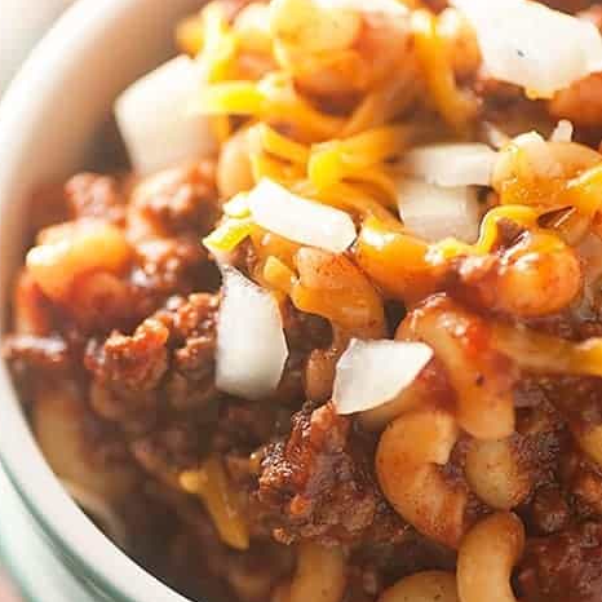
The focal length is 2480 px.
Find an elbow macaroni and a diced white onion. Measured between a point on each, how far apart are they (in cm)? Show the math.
Elbow macaroni: pixel (496, 588), depth ≈ 31.7 cm
Diced white onion: pixel (248, 339), depth ≈ 33.2 cm
Offset in the image plane ≈ 4.5 cm
Depth offset = 33.2 - 31.7 = 1.5 cm
Total distance = √(offset in the image plane² + depth offset²) = √(4.5² + 1.5²) = 4.7 cm
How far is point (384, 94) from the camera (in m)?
0.346
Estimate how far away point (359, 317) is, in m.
0.322
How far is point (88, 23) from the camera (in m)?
0.367
